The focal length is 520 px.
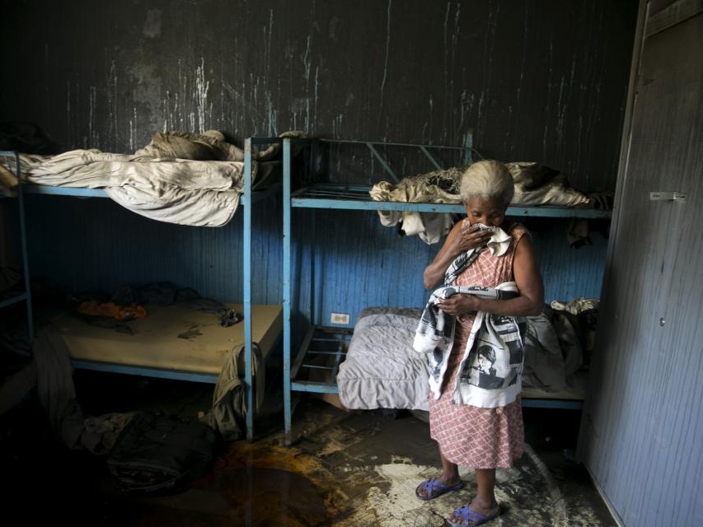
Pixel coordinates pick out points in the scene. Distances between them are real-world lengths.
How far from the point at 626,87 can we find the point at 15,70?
4834 mm

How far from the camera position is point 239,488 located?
2.98m

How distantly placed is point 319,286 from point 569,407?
2076 millimetres

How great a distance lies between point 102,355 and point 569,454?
3.12 m

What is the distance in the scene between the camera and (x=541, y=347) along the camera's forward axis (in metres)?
3.21

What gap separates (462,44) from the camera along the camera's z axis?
155 inches

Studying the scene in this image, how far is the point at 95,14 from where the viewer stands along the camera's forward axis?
411 cm

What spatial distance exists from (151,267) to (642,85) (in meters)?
3.77

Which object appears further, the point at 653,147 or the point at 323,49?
the point at 323,49

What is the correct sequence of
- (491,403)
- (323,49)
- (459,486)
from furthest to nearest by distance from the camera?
(323,49) > (459,486) > (491,403)

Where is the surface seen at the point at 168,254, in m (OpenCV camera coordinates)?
(-1.56, -0.08, 4.42)

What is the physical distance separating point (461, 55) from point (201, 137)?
2043 millimetres

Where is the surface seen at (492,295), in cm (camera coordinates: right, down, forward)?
(62, 14, 231)

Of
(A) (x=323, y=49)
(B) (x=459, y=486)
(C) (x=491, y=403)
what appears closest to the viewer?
(C) (x=491, y=403)

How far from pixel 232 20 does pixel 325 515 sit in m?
3.52

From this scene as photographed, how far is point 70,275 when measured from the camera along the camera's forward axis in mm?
4547

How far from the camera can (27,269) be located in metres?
3.39

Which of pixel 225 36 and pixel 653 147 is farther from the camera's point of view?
pixel 225 36

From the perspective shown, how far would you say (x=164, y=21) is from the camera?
13.4 ft

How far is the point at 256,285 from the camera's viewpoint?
4442 mm

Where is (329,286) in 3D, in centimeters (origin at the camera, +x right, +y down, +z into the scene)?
(-19, 19, 437)

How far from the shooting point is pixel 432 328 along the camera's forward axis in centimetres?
244
